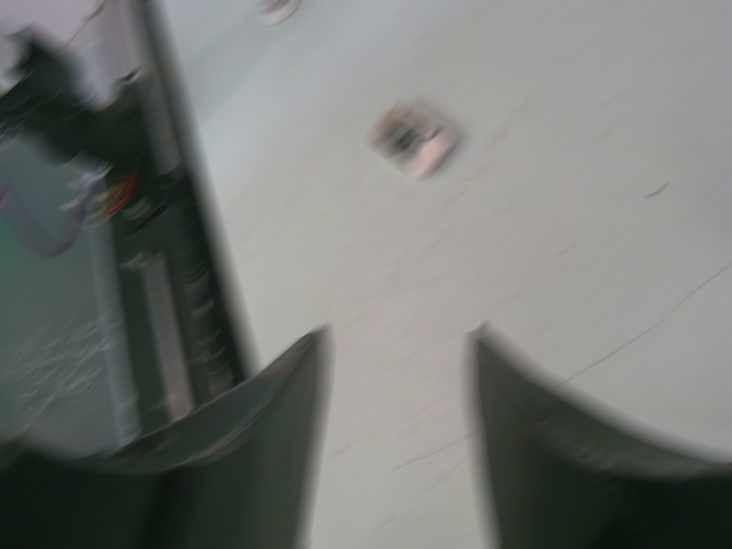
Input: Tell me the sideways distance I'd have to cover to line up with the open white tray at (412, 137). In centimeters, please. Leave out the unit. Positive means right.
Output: 1.0
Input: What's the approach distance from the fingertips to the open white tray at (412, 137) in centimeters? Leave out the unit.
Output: 25.7
